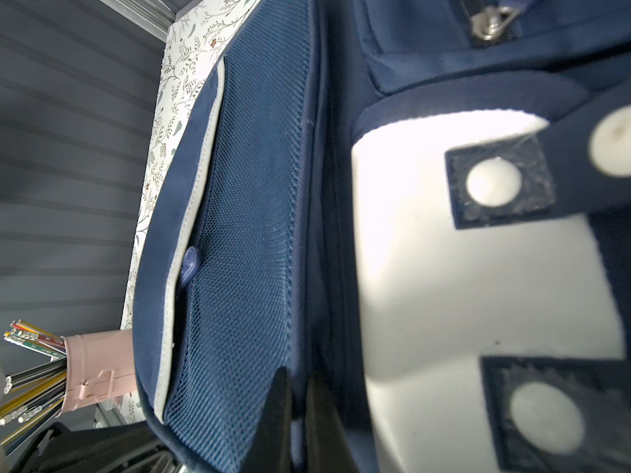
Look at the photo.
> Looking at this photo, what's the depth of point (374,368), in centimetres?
8.6
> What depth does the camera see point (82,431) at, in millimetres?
157
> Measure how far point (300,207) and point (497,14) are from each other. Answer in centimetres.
8.1
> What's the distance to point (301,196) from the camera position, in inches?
3.9
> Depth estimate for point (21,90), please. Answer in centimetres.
41.4
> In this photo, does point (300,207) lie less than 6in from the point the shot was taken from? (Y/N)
Y
